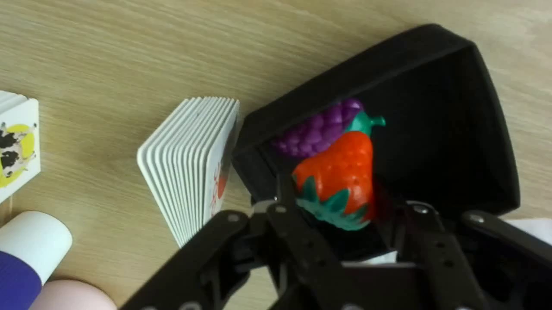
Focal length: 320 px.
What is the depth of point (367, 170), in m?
0.15
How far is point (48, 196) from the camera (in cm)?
34.7
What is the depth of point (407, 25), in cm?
23.1
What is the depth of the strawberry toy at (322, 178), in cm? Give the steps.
Real span ~ 3.6 cm
Endpoints: (295, 180), (372, 177)
Span in the image = sqrt((372 - 295)**2 + (180 - 177)**2) = 77 px
Distance from the camera = focal length * real span / span in the image = 320 * 3.6 / 77 = 15.0 cm
